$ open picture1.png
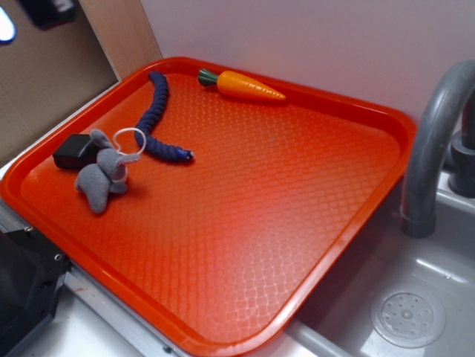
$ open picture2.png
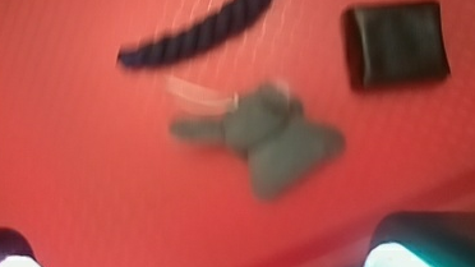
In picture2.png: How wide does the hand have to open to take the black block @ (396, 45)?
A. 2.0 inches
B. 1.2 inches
A.

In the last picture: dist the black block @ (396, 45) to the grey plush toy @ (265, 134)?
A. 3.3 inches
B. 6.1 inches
A.

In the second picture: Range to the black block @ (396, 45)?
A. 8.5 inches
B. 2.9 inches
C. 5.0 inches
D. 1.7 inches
A.

